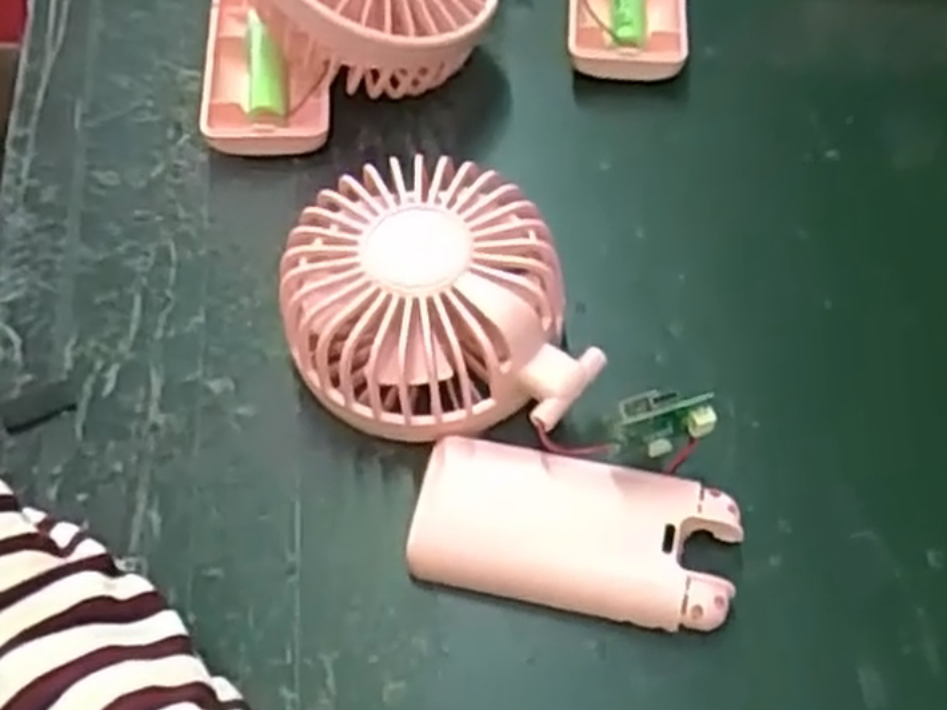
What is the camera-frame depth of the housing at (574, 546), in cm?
31.1
